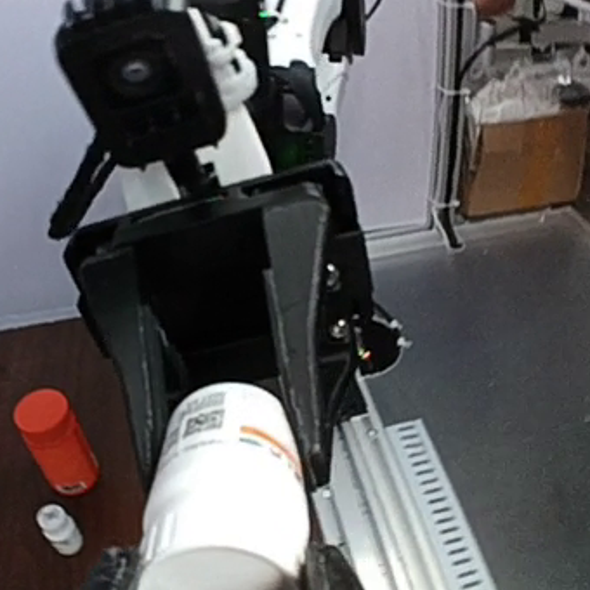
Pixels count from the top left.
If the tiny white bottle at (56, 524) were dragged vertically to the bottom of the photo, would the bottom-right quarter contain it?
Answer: no
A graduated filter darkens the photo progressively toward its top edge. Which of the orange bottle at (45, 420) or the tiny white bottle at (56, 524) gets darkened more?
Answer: the orange bottle
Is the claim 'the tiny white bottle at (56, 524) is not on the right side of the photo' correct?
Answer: yes
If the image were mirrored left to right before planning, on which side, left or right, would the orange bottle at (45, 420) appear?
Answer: right
